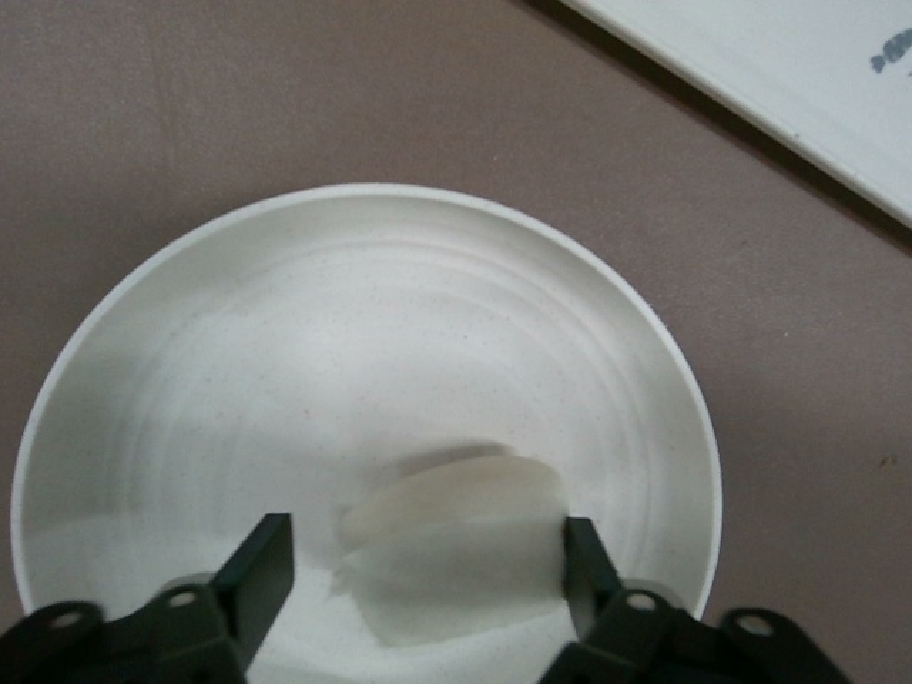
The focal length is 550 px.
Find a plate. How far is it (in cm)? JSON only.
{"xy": [356, 327], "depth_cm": 16.6}
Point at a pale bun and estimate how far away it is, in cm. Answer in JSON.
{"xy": [449, 527], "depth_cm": 14.1}
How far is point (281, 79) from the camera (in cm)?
15.6
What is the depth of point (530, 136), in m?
0.17
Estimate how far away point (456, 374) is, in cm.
17.2
